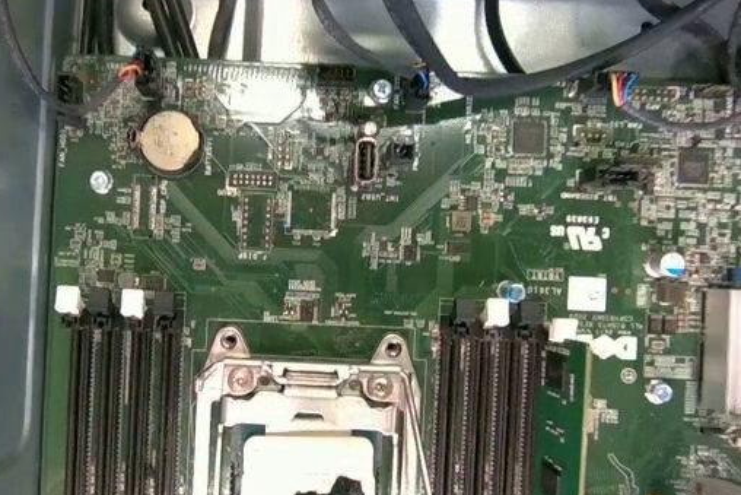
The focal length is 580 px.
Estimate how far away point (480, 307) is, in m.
0.186
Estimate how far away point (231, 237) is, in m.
0.199
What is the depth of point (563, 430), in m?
0.176
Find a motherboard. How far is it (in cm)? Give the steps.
Pixel: (336, 275)
Opposite edges: (49, 337), (740, 339)
Size in pixels = sqrt((740 - 49)**2 + (339 - 337)**2) = 691 px
Real size ~ 23.1 cm
Distance = focal length * real size / size in pixels = 580 * 23.1 / 691 = 19.4 cm
